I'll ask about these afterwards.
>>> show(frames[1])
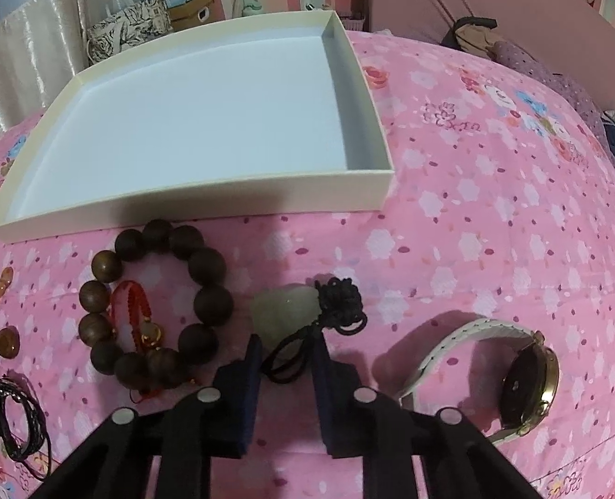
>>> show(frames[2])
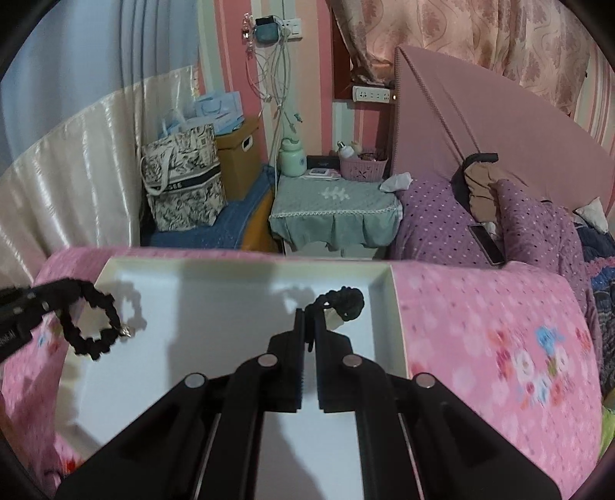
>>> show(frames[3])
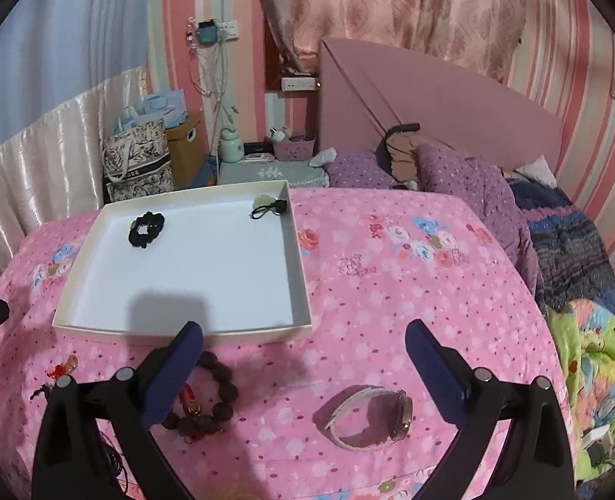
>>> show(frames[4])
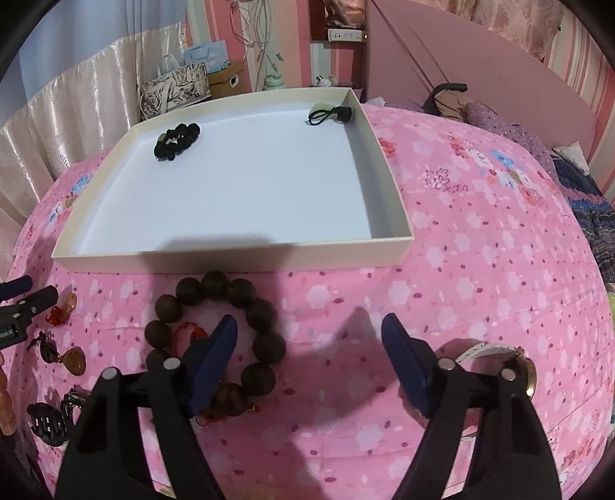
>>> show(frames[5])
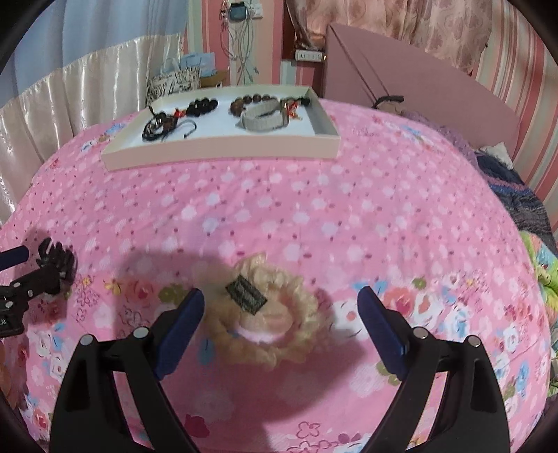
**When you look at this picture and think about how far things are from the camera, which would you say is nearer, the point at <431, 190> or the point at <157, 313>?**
the point at <157, 313>

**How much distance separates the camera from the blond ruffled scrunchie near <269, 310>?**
5 in

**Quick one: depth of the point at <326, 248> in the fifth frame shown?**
7 in

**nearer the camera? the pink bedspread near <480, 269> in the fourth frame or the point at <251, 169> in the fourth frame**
the pink bedspread near <480, 269> in the fourth frame

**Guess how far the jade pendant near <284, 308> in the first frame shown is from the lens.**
5 in

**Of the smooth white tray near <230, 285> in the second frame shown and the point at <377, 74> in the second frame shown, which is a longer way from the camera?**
the point at <377, 74> in the second frame shown

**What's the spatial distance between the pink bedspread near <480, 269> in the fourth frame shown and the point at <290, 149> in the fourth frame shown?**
8 in

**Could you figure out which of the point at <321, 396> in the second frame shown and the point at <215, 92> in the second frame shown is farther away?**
the point at <215, 92> in the second frame shown

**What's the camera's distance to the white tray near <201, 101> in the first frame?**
8 in

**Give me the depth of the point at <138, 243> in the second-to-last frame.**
7 in

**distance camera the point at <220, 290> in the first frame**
5 in

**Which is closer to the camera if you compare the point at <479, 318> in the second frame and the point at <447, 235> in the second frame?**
the point at <479, 318> in the second frame

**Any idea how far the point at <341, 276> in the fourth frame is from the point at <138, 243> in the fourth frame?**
7 in

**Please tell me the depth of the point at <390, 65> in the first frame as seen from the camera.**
8 in

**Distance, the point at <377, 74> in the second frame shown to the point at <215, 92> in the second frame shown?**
26 in

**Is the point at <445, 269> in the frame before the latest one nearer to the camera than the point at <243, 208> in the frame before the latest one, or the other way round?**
the point at <445, 269> in the frame before the latest one

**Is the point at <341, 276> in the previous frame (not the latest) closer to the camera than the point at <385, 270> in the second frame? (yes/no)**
yes

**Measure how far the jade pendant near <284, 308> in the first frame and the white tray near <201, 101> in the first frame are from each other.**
8 in

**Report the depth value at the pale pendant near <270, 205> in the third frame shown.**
14 in

